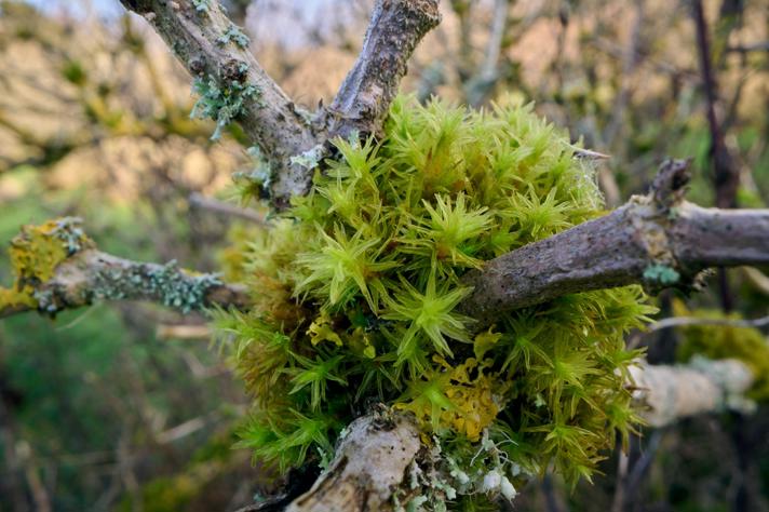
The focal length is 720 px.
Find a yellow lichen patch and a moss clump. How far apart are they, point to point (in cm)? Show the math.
Yellow lichen patch: pixel (459, 398), depth: about 9.5 cm
Moss clump: pixel (410, 288), depth: about 9.4 cm
Difference across the image: about 1.6 cm
Depth difference = 9.5 - 9.4 = 0.1 cm
Distance = sqrt(difference across the image^2 + depth difference^2) = sqrt(1.6^2 + 0.1^2) = 1.6 cm
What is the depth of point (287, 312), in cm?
10.1
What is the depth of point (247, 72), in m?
0.10
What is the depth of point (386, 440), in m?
0.09
